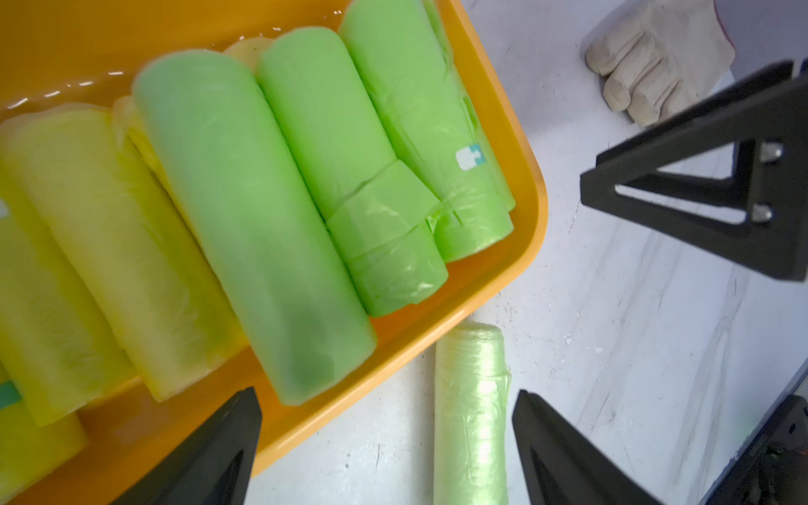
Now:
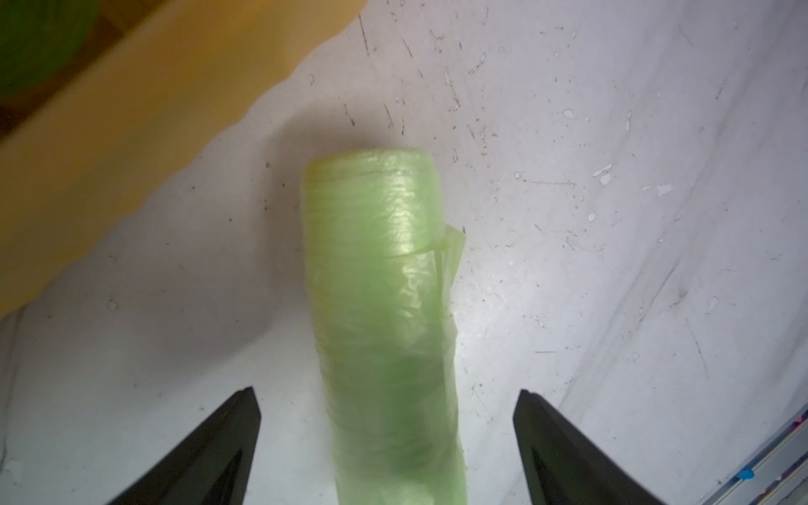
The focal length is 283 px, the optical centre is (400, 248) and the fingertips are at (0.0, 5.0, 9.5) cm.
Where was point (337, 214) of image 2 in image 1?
[458, 354]
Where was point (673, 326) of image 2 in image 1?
[610, 435]
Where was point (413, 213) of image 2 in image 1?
[492, 358]
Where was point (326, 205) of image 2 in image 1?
[455, 348]
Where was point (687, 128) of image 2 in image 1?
[606, 319]
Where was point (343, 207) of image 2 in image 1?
[462, 351]
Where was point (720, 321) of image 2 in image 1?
[636, 435]
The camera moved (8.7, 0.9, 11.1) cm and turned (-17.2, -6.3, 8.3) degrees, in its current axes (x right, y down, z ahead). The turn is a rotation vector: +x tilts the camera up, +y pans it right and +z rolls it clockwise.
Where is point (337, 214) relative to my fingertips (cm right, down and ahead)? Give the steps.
Match in image 1: (458, 354)
Lens distortion: small
Without the rotation = (458, 354) rotated by (17.2, 6.3, -8.3) degrees = (495, 255)
Shift in x = 495 - 337 = 158 px
Pixels from centre = 495 - 400 = 95 px
Depth = (focal length * move right - pixels from centre * move ahead) / shift = (283 * 8.7 - 95 * 11.1) / 158 = (2462.1 - 1054.5) / 158 = 1407.6 / 158 = 8.9 cm
Right of the camera = (x - centre x) * depth / focal length = (337 - 400) * 8.9 / 283 = -2.0 cm
Down from the camera = (y - centre y) * depth / focal length = (214 - 248) * 8.9 / 283 = -1.1 cm
Offset = (right, down, depth) - fingertips = (-2.0, -1.1, 8.9) - (0.0, 5.0, 9.5) = (-2.0, -6.1, -0.6) cm
Would closing now pinch that exact spot? no
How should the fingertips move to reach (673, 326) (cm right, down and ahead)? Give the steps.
Match in image 1: (610, 435)
Lens distortion: small, but non-square pixels can throw off triangulation
Estimated depth ≈ 15.6 cm
Right of the camera ≈ 15.1 cm
Down from the camera ≈ 4.0 cm
Offset = (right, down, depth) - fingertips = (15.1, 4.0, 15.6) - (0.0, 5.0, 9.5) = (15.1, -1.0, 6.1) cm
Would closing now pinch that exact spot? no
